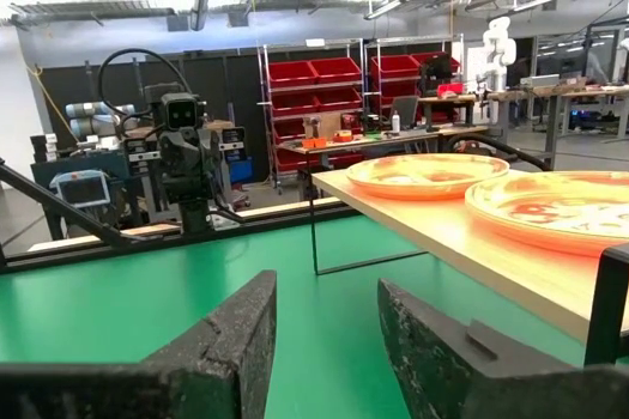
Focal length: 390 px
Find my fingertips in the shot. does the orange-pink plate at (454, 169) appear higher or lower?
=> higher
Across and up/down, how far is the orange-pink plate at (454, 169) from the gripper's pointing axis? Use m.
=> right 0.165 meters, down 0.039 meters
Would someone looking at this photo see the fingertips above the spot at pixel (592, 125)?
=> no
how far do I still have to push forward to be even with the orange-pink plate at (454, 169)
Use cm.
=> 29.6 centimeters
